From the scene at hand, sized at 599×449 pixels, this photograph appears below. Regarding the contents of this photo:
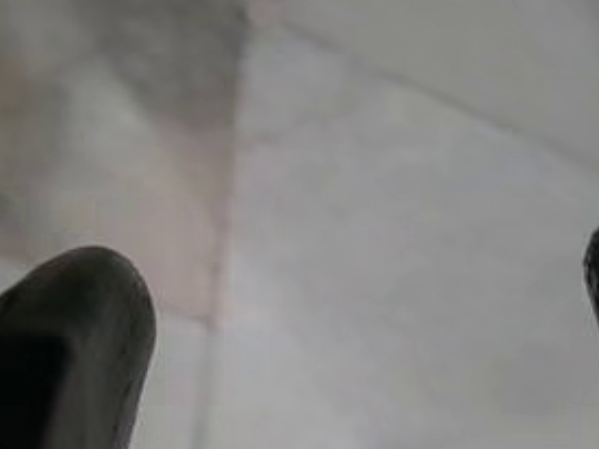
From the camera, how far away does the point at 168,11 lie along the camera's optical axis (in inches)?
26.27

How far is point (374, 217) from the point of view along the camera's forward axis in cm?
67.0

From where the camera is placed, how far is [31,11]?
651 millimetres

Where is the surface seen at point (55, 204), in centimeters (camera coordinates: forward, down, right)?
(63.4, -1.4, -17.8)

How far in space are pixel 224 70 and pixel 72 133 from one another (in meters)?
0.12

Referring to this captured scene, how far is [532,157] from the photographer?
27.56 inches

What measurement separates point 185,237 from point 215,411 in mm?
129

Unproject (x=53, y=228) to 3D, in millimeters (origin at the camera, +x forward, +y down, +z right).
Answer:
(631, 3, -179)

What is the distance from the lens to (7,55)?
25.33 inches

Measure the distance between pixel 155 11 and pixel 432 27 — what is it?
0.696ft

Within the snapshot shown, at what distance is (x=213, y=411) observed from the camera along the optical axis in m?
0.63

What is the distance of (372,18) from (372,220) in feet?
0.51

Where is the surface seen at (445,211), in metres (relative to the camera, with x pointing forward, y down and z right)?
(0.680, -0.009, 0.110)

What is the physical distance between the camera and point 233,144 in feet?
2.17

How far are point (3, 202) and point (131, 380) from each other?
57.5 cm

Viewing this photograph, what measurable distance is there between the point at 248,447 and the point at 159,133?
0.24 meters

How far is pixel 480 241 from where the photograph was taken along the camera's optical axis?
2.235ft

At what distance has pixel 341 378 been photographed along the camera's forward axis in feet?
2.13
